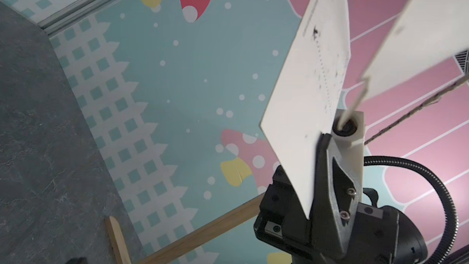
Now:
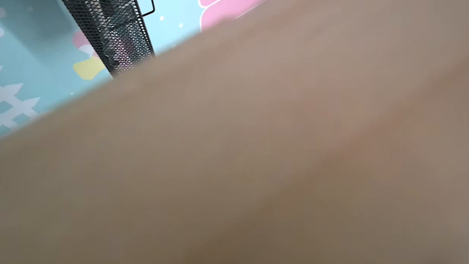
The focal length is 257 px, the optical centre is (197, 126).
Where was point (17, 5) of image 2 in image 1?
out of view
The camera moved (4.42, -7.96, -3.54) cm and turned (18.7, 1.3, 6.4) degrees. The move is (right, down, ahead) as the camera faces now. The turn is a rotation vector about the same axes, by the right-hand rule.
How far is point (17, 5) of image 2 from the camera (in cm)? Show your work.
In image 1: out of view, so can't triangulate
Estimated depth ≈ 44.2 cm
